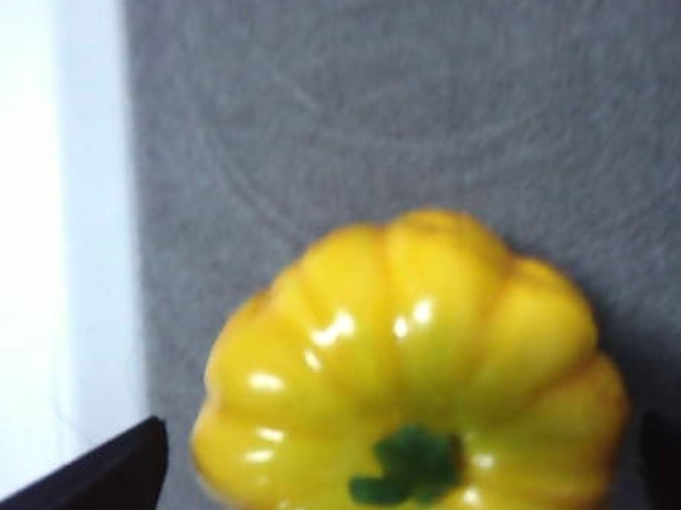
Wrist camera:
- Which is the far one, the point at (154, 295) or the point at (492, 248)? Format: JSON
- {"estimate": "point at (154, 295)"}
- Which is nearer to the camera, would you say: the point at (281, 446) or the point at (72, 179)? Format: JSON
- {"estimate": "point at (281, 446)"}
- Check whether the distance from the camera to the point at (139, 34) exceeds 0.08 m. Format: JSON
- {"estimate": true}
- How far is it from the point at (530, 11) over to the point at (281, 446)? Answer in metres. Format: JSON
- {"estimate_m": 0.118}
